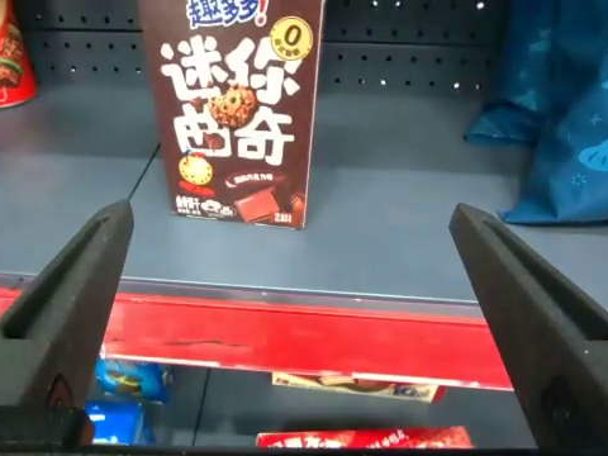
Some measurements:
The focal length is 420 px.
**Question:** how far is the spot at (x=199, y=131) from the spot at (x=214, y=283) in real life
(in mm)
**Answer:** Around 92 millimeters, point to point.

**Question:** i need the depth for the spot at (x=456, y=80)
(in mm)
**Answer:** It's 480 millimeters away.

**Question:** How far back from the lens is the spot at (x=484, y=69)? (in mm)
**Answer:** Estimated at 473 millimeters.

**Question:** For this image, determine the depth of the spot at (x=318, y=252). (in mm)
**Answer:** Close to 264 millimeters.

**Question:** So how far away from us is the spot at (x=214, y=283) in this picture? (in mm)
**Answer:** The camera is 237 millimeters from the spot at (x=214, y=283).

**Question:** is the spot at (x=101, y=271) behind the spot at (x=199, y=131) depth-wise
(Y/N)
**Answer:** N

